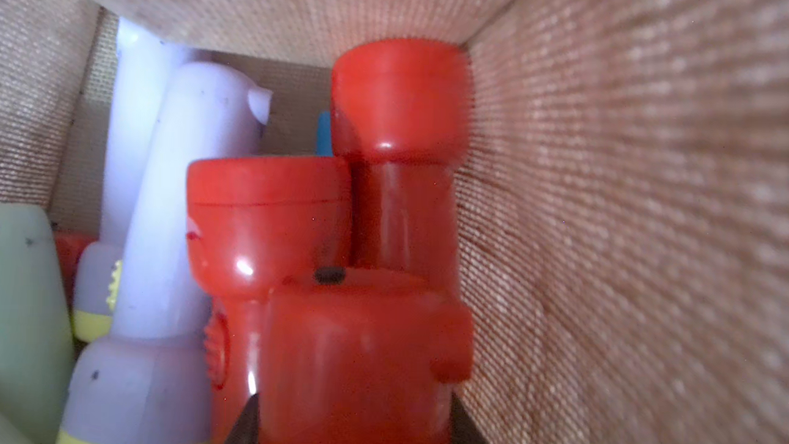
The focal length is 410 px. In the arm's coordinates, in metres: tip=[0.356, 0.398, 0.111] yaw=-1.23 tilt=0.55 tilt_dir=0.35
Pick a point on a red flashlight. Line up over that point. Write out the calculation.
Red flashlight: pixel (356, 342)
Going straight down, the gripper lands at: (356, 416)
Offset right in the picture: about 0.000 m
Offset up in the picture: about 0.024 m
Picture right, in the arm's axes = (cos(yaw), sin(yaw)) = (cos(-1.23), sin(-1.23)) = (0.334, -0.942)
Picture up, in the arm's axes = (-sin(yaw), cos(yaw)) = (0.942, 0.334)
Move = offset right * picture right + offset up * picture up = 0.000 * (0.334, -0.942) + 0.024 * (0.942, 0.334) = (0.023, 0.008) m
Target = tip + move = (0.356, 0.398) + (0.023, 0.008) = (0.379, 0.406) m
Distance to move = sqrt(0.023^2 + 0.008^2) = 0.024 m
Lined up before the move (within 0.02 m)? 0.024 >= 0.02, so no
